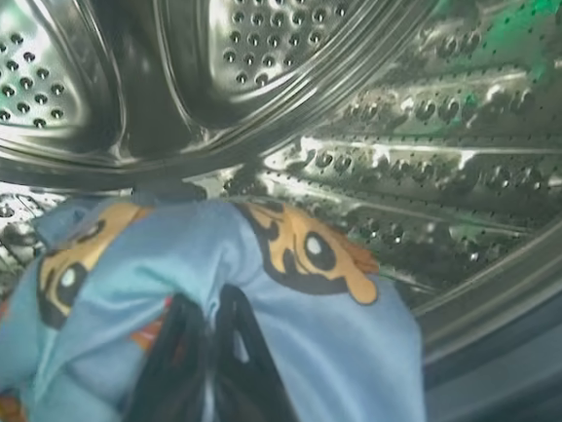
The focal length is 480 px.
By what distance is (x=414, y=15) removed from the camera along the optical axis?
340 mm

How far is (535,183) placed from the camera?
266mm

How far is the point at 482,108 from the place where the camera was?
30.0 centimetres

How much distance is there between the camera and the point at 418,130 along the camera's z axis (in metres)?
0.330
